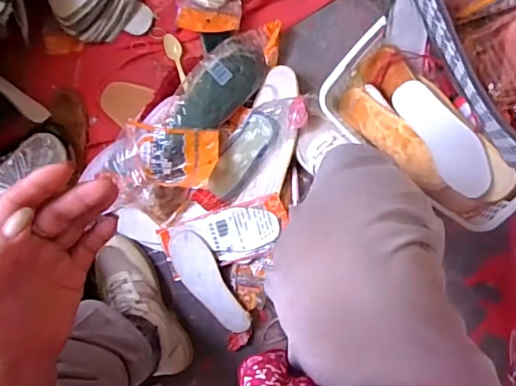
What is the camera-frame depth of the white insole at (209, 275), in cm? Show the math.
Edge pixels: (178, 229), (241, 333)
True span across the line of sight ≈ 19.4 cm
Span in pixels = √((241 - 178)² + (333 - 229)²) = 122 px
Focal length ≈ 500 px
Depth = focal length · true span / span in pixels = 500 · 19.4 / 122 = 79.5 cm
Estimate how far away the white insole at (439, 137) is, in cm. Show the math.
Edge pixels: (405, 81), (483, 196)
True span across the line of sight ≈ 18.3 cm
Span in pixels = √((483 - 405)² + (196 - 81)²) = 139 px
Depth = focal length · true span / span in pixels = 500 · 18.3 / 139 = 65.8 cm
